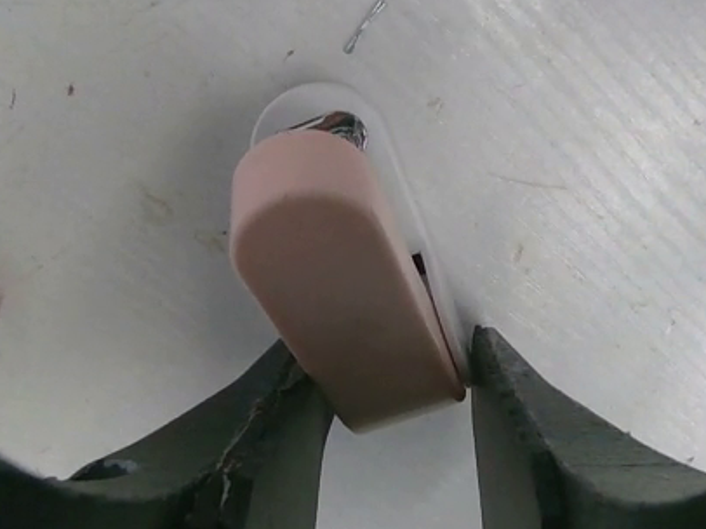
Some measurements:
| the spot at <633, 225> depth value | 14.0 cm |
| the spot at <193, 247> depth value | 14.8 cm |
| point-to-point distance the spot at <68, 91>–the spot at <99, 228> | 2.8 cm |
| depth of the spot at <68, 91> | 13.8 cm |
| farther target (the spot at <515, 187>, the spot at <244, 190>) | The spot at <515, 187> |
